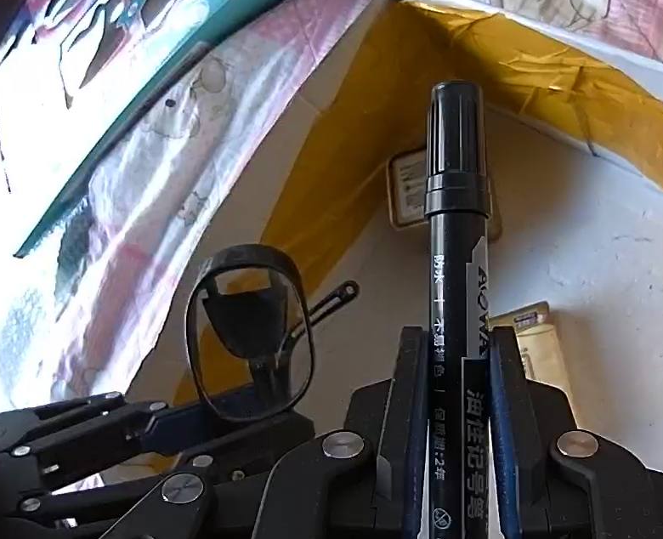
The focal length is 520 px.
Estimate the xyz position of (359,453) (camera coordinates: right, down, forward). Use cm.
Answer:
(0.4, 3.0, 8.4)

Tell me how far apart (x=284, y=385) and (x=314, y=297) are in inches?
4.56

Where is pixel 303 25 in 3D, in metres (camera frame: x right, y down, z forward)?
(-0.031, -0.201, 0.408)

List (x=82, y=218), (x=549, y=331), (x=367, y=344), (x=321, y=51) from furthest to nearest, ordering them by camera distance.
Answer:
(x=82, y=218)
(x=321, y=51)
(x=367, y=344)
(x=549, y=331)

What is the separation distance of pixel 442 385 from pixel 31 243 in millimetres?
569

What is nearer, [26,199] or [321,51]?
[321,51]

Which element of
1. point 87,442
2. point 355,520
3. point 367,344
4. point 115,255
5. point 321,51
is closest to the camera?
point 355,520

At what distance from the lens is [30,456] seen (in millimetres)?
162

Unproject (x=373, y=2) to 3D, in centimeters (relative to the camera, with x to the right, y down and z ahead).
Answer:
(1.5, -12.5, 22.5)

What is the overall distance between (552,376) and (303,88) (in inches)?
6.93

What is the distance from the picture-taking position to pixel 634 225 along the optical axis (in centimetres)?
24.4

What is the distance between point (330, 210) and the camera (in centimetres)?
28.0

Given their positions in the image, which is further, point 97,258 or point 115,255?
point 97,258

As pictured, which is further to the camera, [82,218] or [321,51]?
[82,218]

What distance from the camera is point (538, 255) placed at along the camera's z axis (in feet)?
0.889

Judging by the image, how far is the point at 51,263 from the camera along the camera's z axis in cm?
52.9

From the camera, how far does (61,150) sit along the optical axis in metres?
0.499

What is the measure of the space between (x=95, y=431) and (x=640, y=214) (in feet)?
0.910

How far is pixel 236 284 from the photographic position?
7.77 inches

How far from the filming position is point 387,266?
0.321m

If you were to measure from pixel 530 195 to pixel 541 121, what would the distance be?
42mm

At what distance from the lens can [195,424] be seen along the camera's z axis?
19.1 cm

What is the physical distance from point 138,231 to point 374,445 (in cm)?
41.2
